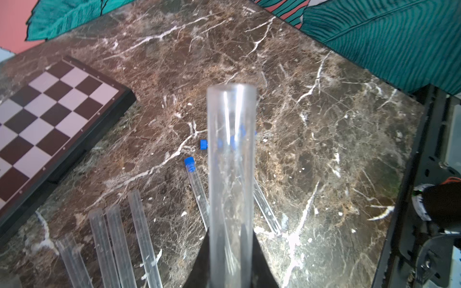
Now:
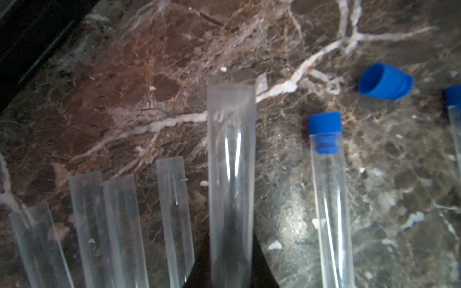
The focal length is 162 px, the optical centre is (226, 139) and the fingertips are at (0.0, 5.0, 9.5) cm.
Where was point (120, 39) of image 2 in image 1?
[108, 153]
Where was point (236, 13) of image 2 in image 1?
[154, 134]
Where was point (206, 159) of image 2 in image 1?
[150, 188]
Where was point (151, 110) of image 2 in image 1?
[124, 176]
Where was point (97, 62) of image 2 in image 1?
[98, 164]
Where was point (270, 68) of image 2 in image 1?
[169, 149]
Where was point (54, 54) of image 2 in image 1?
[76, 167]
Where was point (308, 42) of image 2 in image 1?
[181, 137]
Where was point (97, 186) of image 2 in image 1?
[100, 216]
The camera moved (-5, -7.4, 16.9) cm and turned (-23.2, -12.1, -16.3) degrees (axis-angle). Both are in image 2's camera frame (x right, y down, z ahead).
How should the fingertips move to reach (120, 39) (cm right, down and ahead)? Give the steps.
Same point in image 1: (108, 153)
Lens distortion: small
Without the rotation = (108, 153) rotated by (23.2, 12.1, 16.3) degrees = (156, 60)
Parallax in x = 156 - 120 = 36 px
Pixels from centre = 156 - 226 = -70 px
Depth = (focal length × move right - pixels from centre × move ahead) / parallax = (162 × (-5) - (-70) × 16.9) / 36 = (-810 - (-1183)) / 36 = 373 / 36 = 10.4 cm
Right of the camera ≈ -6.8 cm
Down from the camera ≈ -6.1 cm
Offset = (right, down, depth) - fingertips = (-6.8, -6.1, 10.4) - (0.0, 5.0, 9.5) = (-6.8, -11.1, 0.9) cm
Between the fingers? no
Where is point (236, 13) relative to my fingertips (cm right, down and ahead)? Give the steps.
Same point in image 1: (154, 134)
Lens distortion: small, but non-square pixels can throw off triangulation
Depth ≈ 10.0 cm
Right of the camera ≈ 0.6 cm
Down from the camera ≈ -7.3 cm
Offset = (right, down, depth) - fingertips = (0.6, -7.3, 10.0) - (0.0, 5.0, 9.5) = (0.6, -12.3, 0.5) cm
Between the fingers? no
